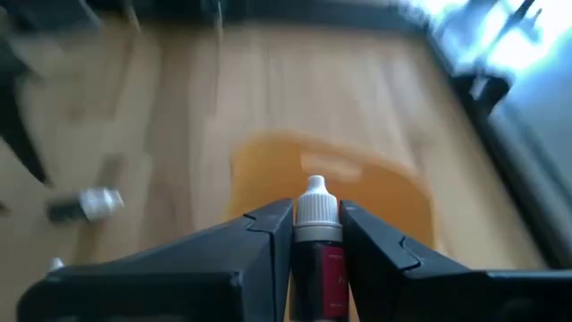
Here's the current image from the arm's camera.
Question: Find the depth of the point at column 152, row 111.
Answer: Somewhere near 12.1 in.

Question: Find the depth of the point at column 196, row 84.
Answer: Somewhere near 13.3 in.

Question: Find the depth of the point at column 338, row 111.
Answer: Somewhere near 13.9 in.

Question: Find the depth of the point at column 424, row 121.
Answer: Somewhere near 14.4 in.

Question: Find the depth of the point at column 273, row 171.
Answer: Somewhere near 9.1 in.

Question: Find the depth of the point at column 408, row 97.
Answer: Somewhere near 15.3 in.

